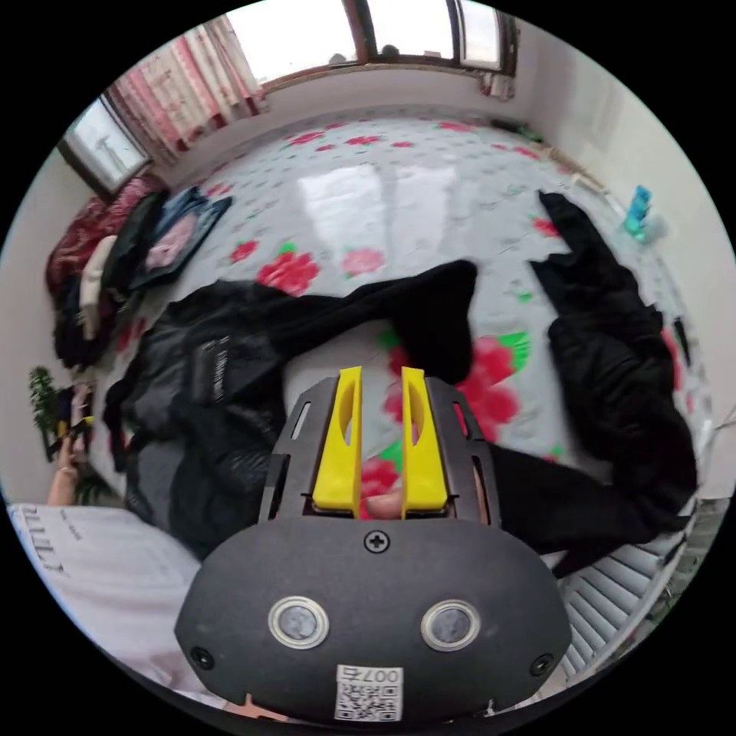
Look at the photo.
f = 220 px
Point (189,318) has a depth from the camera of 34.3cm.
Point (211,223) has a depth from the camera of 44.0cm.
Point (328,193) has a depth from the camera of 40.0cm.
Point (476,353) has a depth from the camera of 25.5cm.
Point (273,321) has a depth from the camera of 29.2cm.
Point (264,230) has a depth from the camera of 39.6cm.
